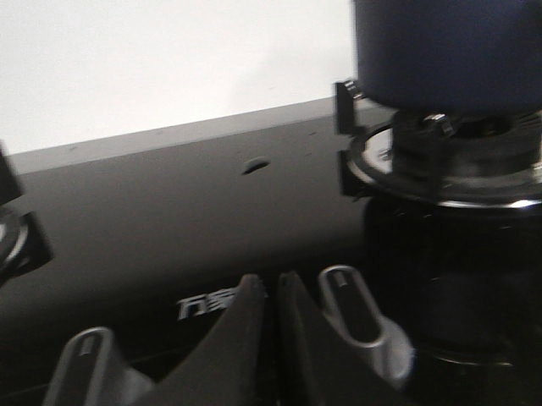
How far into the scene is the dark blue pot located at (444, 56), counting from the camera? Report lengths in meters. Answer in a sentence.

From the lens, the dark blue pot located at (444, 56) is about 0.240 metres away.

